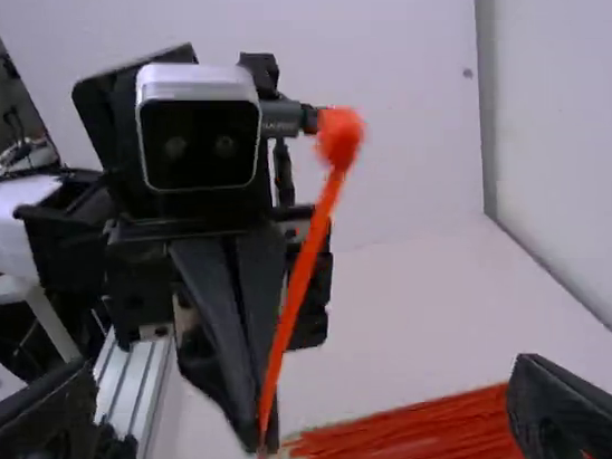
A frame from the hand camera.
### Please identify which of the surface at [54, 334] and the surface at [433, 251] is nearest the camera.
the surface at [433, 251]

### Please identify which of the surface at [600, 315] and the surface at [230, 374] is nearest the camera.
the surface at [230, 374]

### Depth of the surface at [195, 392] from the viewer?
67.8 cm

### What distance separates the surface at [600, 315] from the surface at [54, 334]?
123.2 cm

